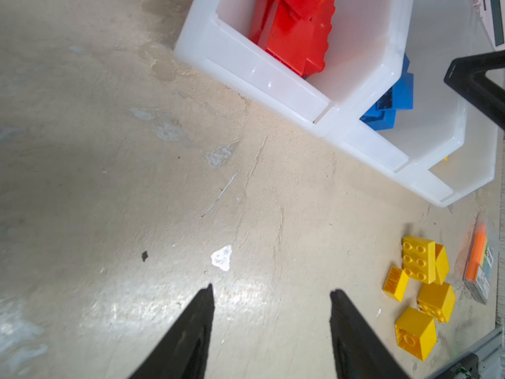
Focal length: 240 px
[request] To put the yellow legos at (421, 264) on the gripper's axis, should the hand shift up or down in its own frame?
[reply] Shift down.
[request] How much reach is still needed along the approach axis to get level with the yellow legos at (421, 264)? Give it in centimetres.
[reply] Around 15.1 centimetres forward.
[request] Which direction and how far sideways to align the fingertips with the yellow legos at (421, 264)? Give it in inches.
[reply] Estimate: 7.5 inches right.
